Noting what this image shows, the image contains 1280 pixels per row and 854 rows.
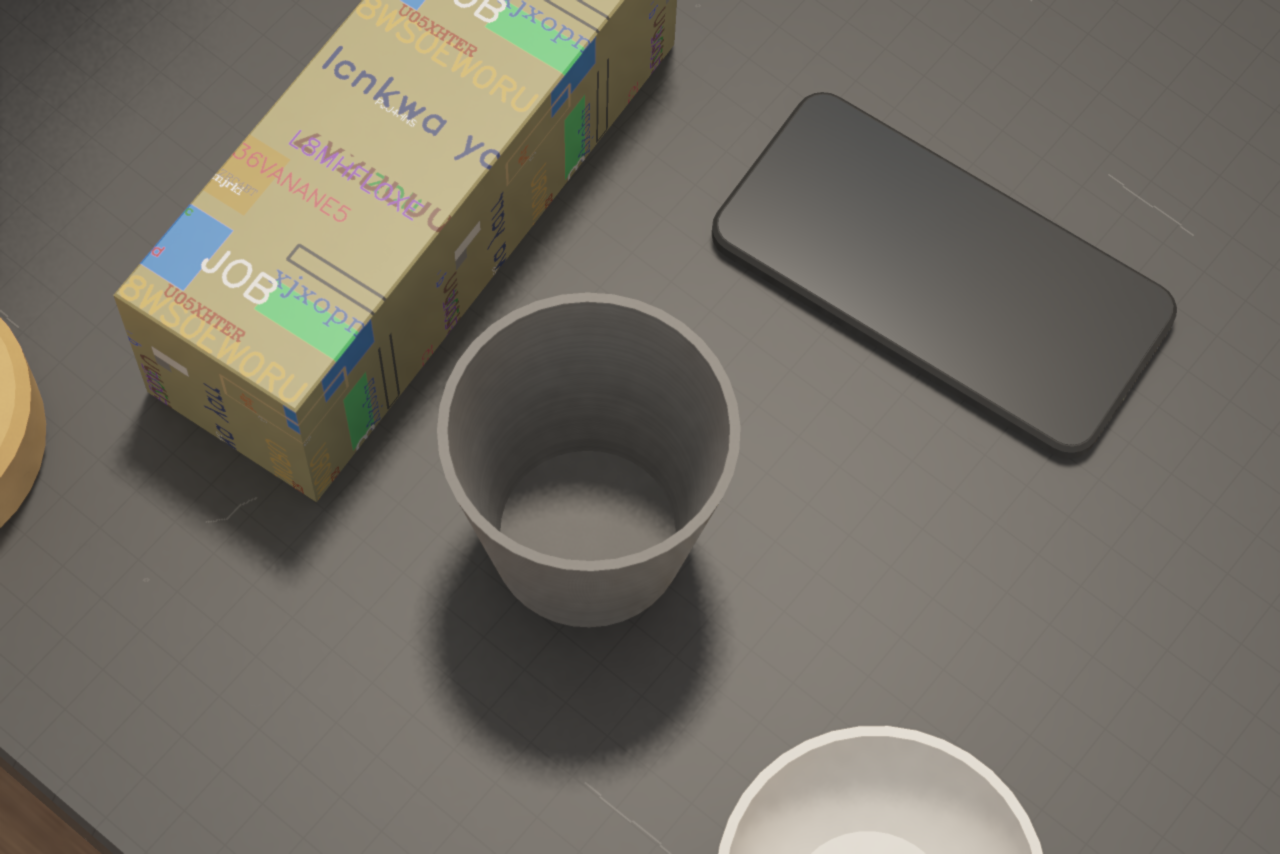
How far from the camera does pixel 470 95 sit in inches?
33.44

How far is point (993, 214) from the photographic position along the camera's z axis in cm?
90.9

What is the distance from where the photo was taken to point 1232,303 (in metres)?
0.91

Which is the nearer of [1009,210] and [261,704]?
[261,704]

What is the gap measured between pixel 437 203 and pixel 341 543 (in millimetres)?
115

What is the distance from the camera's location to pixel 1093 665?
33.67 inches

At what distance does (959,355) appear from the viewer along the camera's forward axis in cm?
88.8

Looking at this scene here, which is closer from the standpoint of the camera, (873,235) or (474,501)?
(474,501)

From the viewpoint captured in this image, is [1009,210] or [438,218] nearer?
[438,218]

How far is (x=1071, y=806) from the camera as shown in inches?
32.95

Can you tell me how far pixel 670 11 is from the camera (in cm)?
91.6

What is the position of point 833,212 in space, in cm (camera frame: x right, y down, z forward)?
(6.4, -7.1, 90.8)

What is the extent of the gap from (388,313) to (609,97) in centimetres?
12.7

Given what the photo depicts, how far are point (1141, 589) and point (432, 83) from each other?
27.5 centimetres

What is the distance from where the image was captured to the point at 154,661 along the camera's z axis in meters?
0.85

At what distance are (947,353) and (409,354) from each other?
174 mm

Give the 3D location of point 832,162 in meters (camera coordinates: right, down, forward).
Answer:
(0.065, -0.089, 0.916)
